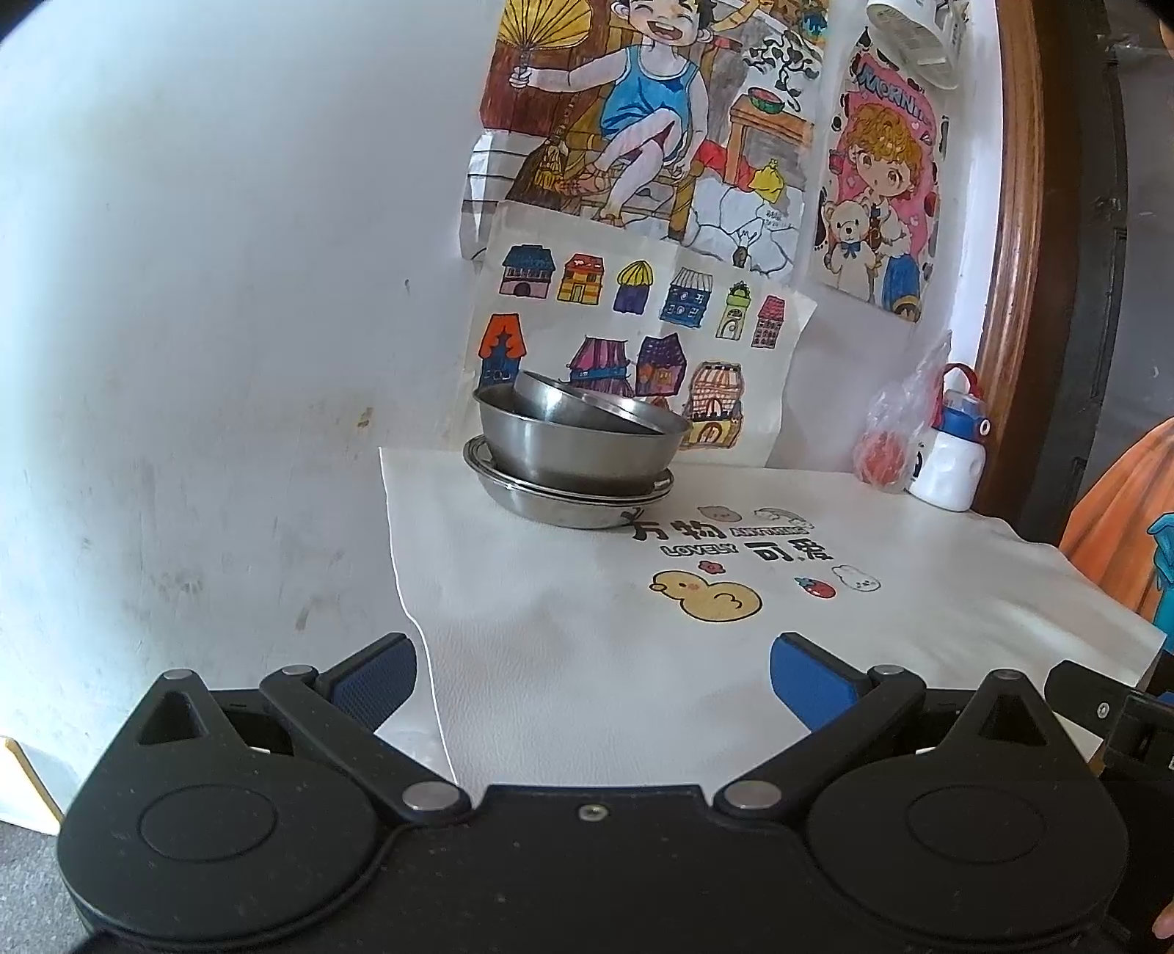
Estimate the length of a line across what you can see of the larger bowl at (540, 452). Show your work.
True size ≈ 13.4 cm
Opposite edges: (483, 426), (668, 464)
Size in the image = √((668 - 483)² + (464 - 426)²) = 189 px
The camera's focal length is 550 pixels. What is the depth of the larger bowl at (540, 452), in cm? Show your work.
Distance from the camera = focal length · true size / size in the image = 550 · 13.4 / 189 = 39.0 cm
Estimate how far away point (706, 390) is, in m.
0.580
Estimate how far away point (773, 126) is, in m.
0.475
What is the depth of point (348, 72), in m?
0.315
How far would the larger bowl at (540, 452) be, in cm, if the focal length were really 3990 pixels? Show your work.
Distance from the camera = focal length · true size / size in the image = 3990 · 13.4 / 189 = 282.9 cm
